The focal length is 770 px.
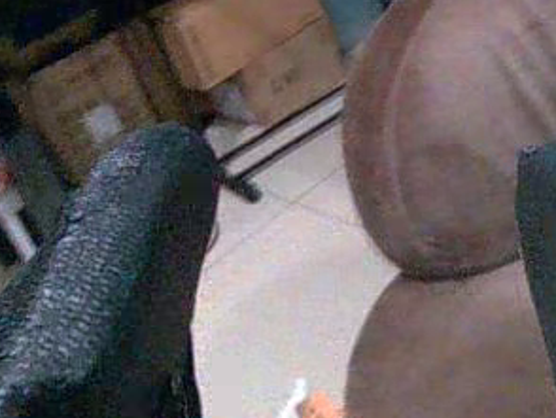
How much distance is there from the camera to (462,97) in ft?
2.597

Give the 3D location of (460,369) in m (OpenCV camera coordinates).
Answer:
(0.168, 0.147, 0.725)

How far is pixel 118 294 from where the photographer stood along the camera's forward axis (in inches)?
2.66

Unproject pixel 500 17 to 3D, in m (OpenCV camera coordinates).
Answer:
(0.236, -0.202, 0.792)

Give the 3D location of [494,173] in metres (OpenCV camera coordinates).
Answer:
(0.230, -0.038, 0.812)

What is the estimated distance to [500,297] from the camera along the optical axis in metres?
0.785

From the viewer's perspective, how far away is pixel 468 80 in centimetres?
79.1

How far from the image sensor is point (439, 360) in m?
0.748

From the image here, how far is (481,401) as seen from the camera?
683 mm

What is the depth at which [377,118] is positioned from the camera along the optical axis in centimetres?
80.9

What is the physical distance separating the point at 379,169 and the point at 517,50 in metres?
0.193

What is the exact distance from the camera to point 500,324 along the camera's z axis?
2.457 ft

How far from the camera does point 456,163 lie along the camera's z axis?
0.800m
